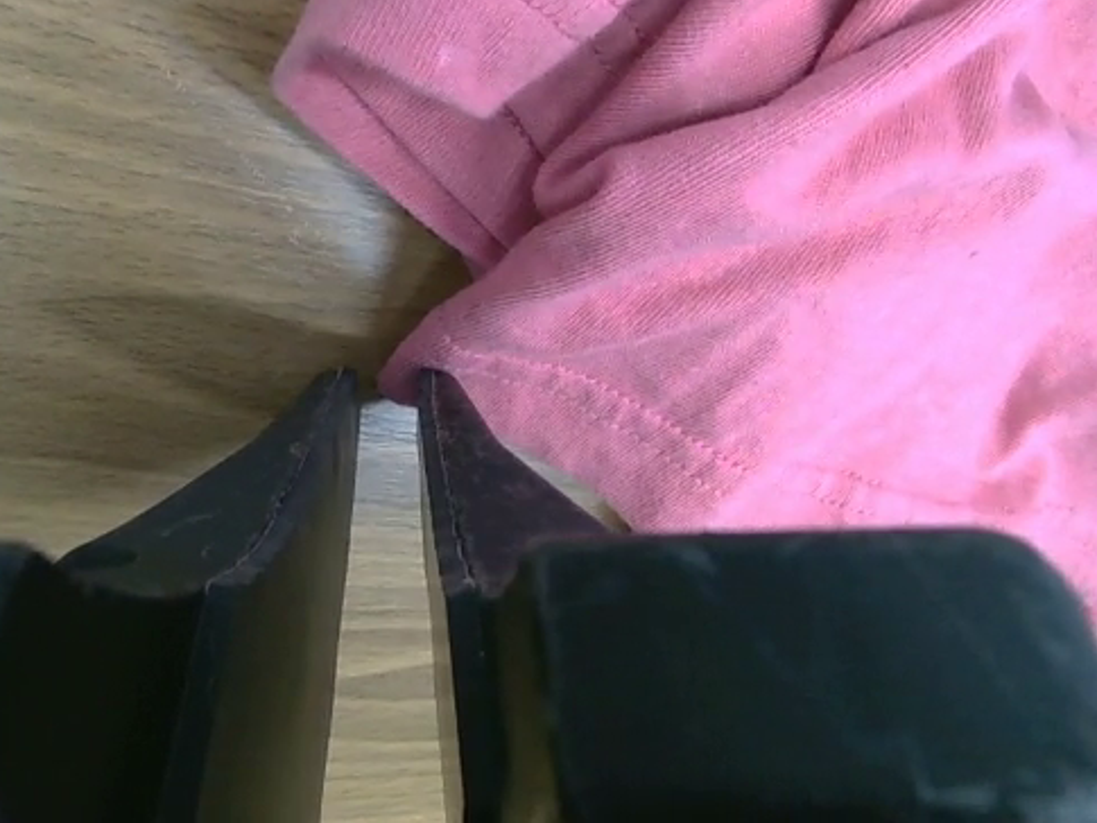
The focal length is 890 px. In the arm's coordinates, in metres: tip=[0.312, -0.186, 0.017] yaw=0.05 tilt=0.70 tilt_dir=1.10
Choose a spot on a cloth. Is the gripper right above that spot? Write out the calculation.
Cloth: at (738, 37)
Going straight down, the gripper lands at: (384, 388)
Error right in the image ~ 0.038 m
Error up in the image ~ 0.057 m
Image right, in the arm's axes = (cos(yaw), sin(yaw)) = (cos(0.05), sin(0.05)) = (0.999, 0.050)
Image up, in the arm's axes = (-sin(yaw), cos(yaw)) = (-0.050, 0.999)
Move = error right * image right + error up * image up = 0.038 * (0.999, 0.050) + 0.057 * (-0.050, 0.999) = (0.035, 0.059) m
New position = tip + move = (0.312, -0.186) + (0.035, 0.059) = (0.347, -0.127) m
Length of the move = sqrt(0.035**2 + 0.059**2) = 0.069 m
Lined up (within 0.02 m)? 0.069 >= 0.02, so no
